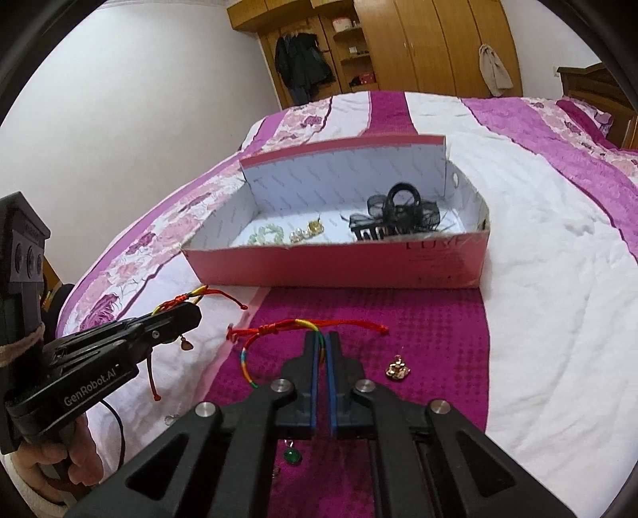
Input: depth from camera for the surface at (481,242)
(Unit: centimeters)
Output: 13.7
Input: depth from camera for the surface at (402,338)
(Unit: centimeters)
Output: 14.6
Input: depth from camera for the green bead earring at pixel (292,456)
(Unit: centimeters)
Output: 10.6
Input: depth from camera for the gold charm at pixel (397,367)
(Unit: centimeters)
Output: 13.1
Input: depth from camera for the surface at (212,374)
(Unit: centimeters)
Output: 15.8
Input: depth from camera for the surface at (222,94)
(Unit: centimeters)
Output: 181.9
